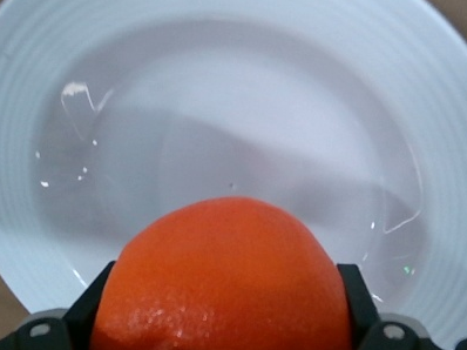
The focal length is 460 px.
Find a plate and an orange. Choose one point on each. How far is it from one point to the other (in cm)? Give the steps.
Plate: pixel (183, 60), depth ≈ 16.9 cm
Orange: pixel (223, 307), depth ≈ 10.8 cm
Offset in the image plane ≈ 7.0 cm
Depth offset = 16.9 − 10.8 = 6.1 cm
Total distance = √(offset in the image plane² + depth offset²) = √(7.0² + 6.1²) = 9.3 cm
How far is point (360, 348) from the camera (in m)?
0.10
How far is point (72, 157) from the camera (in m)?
0.19
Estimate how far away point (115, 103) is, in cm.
17.8
